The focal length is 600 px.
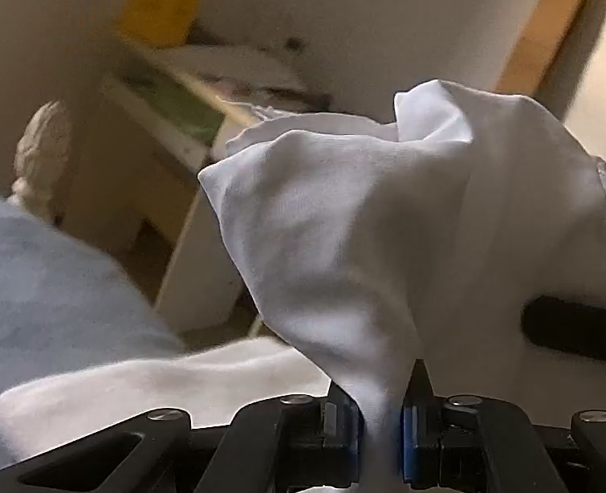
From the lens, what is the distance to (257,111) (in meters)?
1.174

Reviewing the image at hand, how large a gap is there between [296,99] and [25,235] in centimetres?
81.6

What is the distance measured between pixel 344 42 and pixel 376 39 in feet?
0.293

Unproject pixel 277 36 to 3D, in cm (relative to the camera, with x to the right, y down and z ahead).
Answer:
(-8.0, -57.1, 157.7)

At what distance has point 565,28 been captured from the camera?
1159 mm

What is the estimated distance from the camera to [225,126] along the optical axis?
119.4 cm

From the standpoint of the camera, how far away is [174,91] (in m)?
1.322

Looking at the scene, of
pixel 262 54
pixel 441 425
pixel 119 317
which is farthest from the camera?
pixel 262 54

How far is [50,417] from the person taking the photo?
24.6 centimetres

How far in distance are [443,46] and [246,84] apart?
1.618 feet

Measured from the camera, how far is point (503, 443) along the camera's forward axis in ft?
0.284

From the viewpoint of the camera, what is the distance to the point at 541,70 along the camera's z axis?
1191 mm

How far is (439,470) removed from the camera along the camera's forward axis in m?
0.102

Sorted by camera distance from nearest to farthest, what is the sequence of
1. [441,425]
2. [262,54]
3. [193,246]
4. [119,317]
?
[441,425] < [119,317] < [193,246] < [262,54]

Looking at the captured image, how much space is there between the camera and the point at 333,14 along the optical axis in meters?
1.535

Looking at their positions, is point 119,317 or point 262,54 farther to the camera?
point 262,54

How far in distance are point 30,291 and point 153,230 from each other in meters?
1.217

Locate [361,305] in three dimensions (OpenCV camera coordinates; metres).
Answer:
(0.012, 0.012, 0.126)

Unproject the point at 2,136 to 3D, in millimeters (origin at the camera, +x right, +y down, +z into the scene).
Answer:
(-764, -266, 1361)

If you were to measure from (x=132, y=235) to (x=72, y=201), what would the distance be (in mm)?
262

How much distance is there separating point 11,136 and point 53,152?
0.672 meters

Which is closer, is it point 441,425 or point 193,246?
point 441,425
